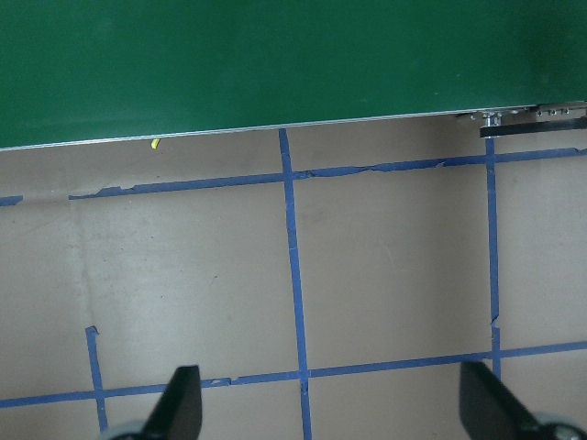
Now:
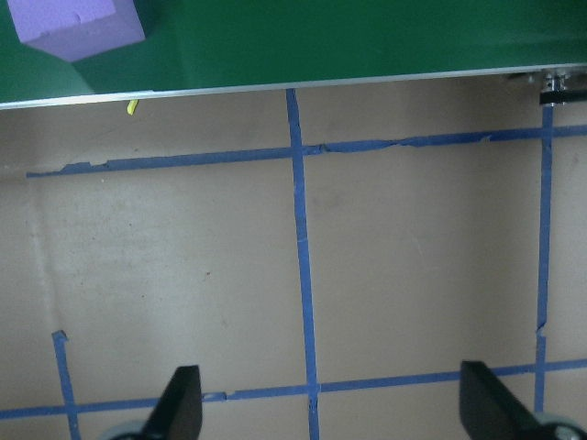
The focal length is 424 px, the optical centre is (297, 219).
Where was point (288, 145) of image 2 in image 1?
[280, 171]
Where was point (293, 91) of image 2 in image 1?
[284, 129]
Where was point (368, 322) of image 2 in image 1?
[349, 316]
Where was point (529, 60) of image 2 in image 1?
[464, 105]
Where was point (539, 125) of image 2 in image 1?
[484, 153]
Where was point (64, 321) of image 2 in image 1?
[96, 318]
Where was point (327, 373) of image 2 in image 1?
[316, 361]
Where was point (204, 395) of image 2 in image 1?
[212, 381]
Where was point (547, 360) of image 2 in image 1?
[501, 348]
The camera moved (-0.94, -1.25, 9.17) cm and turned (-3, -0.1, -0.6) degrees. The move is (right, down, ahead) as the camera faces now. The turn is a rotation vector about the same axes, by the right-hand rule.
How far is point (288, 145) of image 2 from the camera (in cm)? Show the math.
In image 1: (280, 171)
Lens distortion: small
With the camera's turn undone = (280, 171) rotated by (3, 0.1, 0.6) degrees = (281, 148)
Parallax in x = 281 - 288 = -7 px, too small to triangulate
Estimated depth: about 40.0 cm
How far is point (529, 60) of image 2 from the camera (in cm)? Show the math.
In image 1: (464, 105)
Lens distortion: small
With the camera's turn undone = (464, 105) rotated by (3, 0.1, 0.6) degrees = (469, 83)
Parallax in x = 469 - 529 = -60 px
Pixels from centre = 469 - 297 = 172 px
Depth = (focal length * move right - pixels from centre * move ahead) / parallax = (424 * (-0.94) - 172 * 9.17) / (-60) = (-398.56 - 1577.24) / (-60) = -1975.8 / (-60) = 32.9 cm
